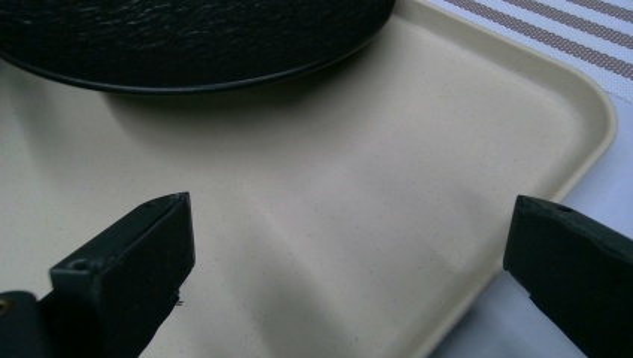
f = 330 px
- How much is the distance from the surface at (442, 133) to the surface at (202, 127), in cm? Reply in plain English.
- The distance is about 11.5 cm.
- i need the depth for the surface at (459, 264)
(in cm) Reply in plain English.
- Depth: 11.6 cm.
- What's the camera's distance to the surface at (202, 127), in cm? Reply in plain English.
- Maybe 16.2 cm.
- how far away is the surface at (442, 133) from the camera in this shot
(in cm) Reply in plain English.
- Somewhere near 14.6 cm.
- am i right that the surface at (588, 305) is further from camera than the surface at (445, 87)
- Nope.
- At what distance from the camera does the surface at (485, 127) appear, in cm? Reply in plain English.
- The camera is 14.5 cm from the surface at (485, 127).
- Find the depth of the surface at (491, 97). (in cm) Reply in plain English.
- That's 15.4 cm.
